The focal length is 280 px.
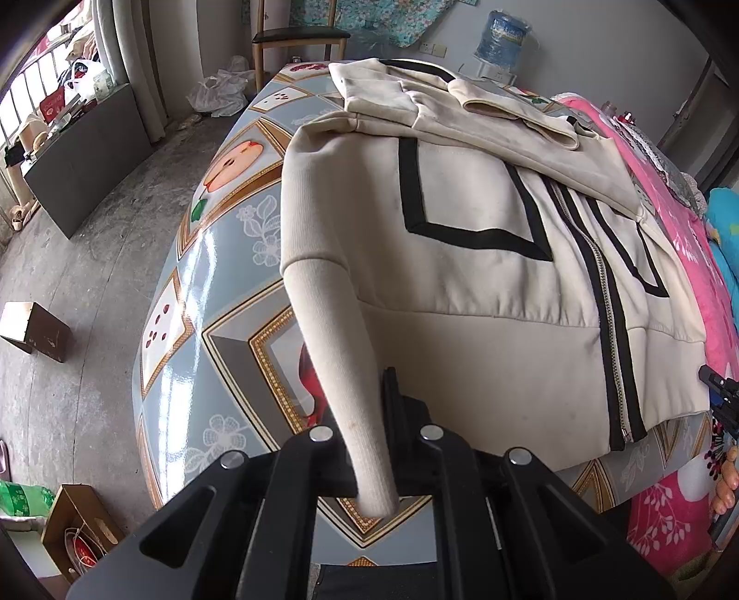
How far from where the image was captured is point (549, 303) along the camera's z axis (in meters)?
0.157

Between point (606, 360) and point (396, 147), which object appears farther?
point (396, 147)

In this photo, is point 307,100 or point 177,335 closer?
point 177,335

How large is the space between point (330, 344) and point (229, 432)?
7.2 cm

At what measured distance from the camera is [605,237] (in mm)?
204

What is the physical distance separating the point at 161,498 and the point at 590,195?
18.14 inches

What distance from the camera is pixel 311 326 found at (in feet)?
0.326

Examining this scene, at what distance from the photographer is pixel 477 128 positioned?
0.234 meters

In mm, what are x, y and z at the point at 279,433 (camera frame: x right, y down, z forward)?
(-41, 56, 117)

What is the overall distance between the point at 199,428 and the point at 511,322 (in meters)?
0.177

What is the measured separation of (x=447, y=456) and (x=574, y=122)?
510 mm

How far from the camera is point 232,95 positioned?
3.206 ft

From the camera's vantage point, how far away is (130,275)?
0.635m

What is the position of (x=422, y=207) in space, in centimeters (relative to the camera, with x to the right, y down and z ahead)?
(3.6, -7.1, 18.3)

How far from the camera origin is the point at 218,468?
6.0 centimetres

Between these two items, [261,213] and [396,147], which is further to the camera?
[396,147]

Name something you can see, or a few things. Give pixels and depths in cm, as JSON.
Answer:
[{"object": "glossy patterned table", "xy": [208, 286], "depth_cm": 14.8}, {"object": "cream jacket", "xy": [485, 259], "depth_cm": 16.7}]

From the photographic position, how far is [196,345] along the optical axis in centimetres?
13.2
